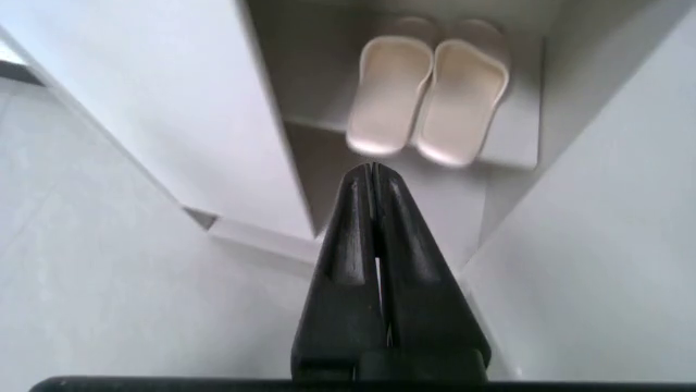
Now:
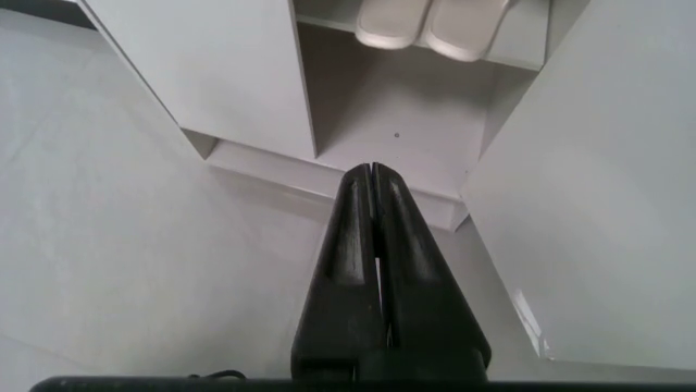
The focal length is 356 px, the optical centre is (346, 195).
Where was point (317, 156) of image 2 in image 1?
[315, 236]
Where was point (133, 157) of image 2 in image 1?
[136, 228]
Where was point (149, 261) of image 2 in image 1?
[146, 340]
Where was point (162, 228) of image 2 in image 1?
[160, 303]
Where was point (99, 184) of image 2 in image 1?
[101, 256]
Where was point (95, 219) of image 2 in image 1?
[94, 293]
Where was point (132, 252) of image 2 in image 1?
[129, 329]
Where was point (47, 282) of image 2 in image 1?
[41, 362]
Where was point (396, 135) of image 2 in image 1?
hidden
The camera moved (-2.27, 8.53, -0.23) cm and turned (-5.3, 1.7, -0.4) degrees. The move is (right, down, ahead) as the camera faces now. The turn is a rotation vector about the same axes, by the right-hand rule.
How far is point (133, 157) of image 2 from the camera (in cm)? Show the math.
In image 1: (136, 228)
Lens distortion: small
Without the rotation = (136, 228) rotated by (5.3, -1.7, 0.4) degrees = (122, 194)
Disparity in y = 194 - 157 = 37 px
Pixels from centre = 194 - 195 = -1 px
Depth = (focal length * move down - pixels from centre * move ahead) / disparity = (356 * 8.53 - (-1) * (-0.23)) / 37 = (3036.68 - 0.23) / 37 = 3036.45 / 37 = 82.1 cm
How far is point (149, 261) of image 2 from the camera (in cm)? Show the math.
In image 1: (146, 340)
Lens distortion: small
Without the rotation = (146, 340) rotated by (5.3, -1.7, 0.4) degrees = (138, 304)
Disparity in y = 304 - 261 = 43 px
Pixels from centre = 304 - 195 = 109 px
Depth = (focal length * move down - pixels from centre * move ahead) / disparity = (356 * 8.53 - 109 * (-0.23)) / 43 = (3036.68 - (-25.07)) / 43 = 3061.75 / 43 = 71.2 cm
